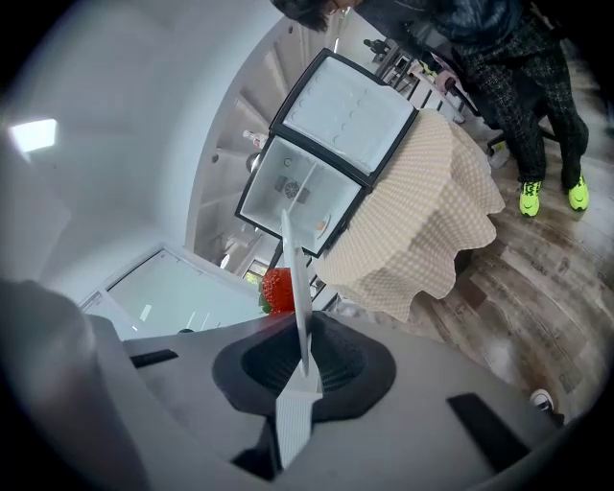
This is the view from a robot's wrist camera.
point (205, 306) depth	1.29m.
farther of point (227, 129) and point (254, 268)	Point (254, 268).
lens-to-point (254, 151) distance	3.70m.
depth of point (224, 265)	3.95m.
